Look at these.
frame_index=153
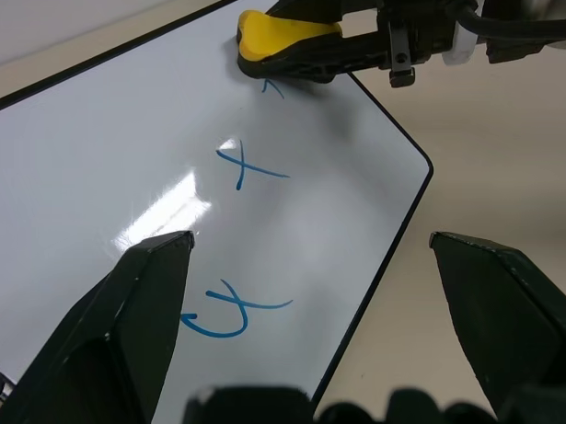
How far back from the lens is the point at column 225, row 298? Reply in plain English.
It's about 17.6 cm away.
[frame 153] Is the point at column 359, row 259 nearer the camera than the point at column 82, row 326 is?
No
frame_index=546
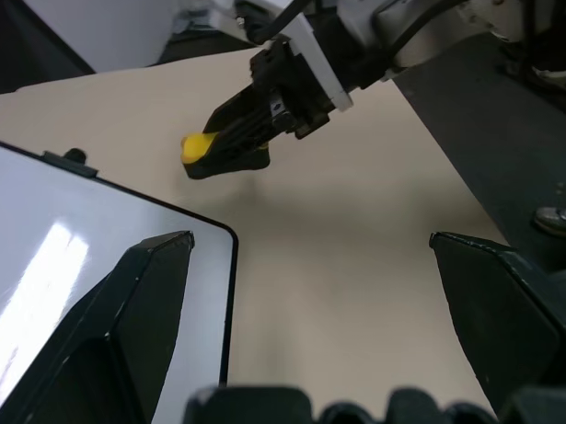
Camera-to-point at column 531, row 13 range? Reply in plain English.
I'd say 19.8 cm.
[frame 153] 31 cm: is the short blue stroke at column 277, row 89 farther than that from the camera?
No
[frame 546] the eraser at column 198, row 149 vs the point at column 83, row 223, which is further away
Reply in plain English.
The eraser at column 198, row 149 is farther.
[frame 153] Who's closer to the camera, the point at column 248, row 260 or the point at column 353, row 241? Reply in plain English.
Pretty sure it's the point at column 248, row 260.
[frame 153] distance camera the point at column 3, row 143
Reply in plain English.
Close to 15.2 cm.
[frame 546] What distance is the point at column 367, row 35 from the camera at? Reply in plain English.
Somewhere near 21.7 cm.
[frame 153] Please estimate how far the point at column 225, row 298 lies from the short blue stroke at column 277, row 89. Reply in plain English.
14.3 cm or so.
